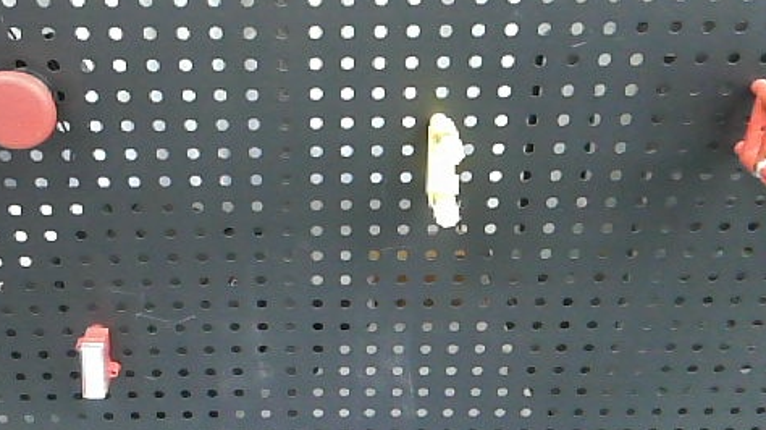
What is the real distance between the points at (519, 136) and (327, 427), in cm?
21.6
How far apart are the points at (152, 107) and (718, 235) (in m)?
0.312
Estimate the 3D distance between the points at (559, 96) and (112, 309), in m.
0.269
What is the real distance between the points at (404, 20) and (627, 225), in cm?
17.1
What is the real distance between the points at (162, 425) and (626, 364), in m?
0.283
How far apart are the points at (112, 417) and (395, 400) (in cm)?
17.3
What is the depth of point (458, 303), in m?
0.451
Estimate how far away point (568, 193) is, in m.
0.425
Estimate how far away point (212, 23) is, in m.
0.379
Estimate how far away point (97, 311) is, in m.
0.450
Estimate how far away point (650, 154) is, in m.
0.417
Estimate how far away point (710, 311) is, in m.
0.457
